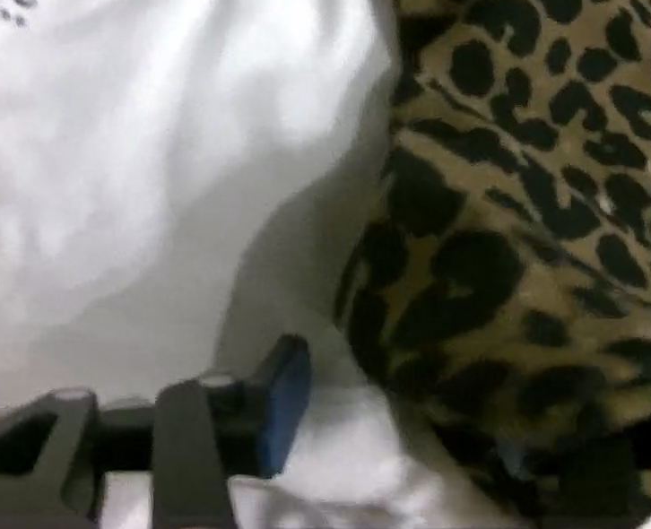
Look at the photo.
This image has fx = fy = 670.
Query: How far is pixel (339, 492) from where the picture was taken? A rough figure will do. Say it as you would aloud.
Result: seven inches
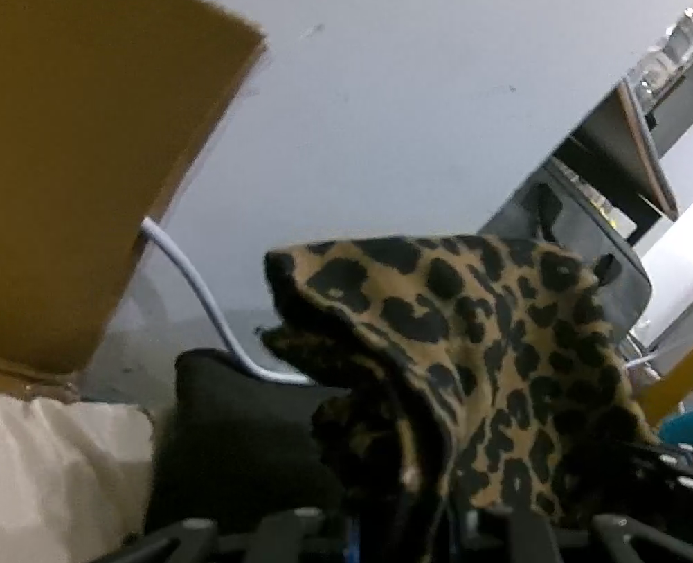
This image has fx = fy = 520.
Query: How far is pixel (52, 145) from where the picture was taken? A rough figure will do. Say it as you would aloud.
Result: seven inches
